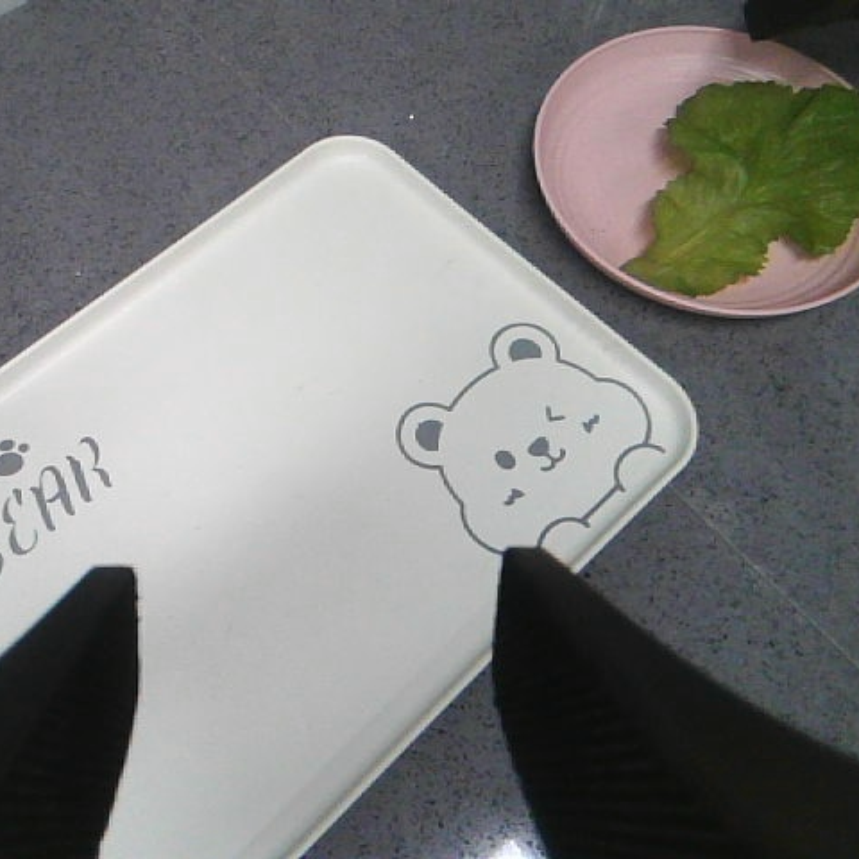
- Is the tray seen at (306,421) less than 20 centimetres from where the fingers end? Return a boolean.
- false
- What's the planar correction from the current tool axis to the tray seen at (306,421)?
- right by 0.5 centimetres and down by 10.1 centimetres
